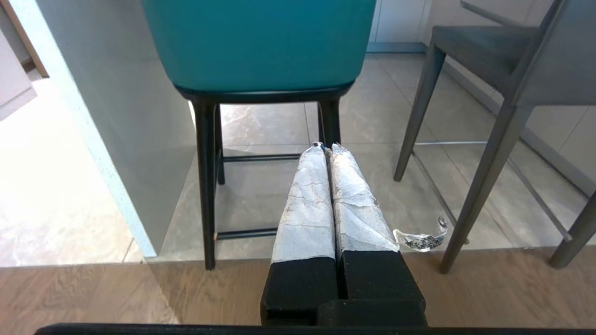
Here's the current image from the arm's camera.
depth of point (128, 287)
No need to be exact. -> 85cm
Does point (94, 221) lie beyond 200cm of the camera? -> No
Which of point (456, 127) and point (542, 181) is at the greater distance from the camera? -> Point (456, 127)
i need the depth for point (421, 215)
No need to be exact. -> 108cm
What's the range from the camera to point (533, 78)? No need to be exact. -> 55cm
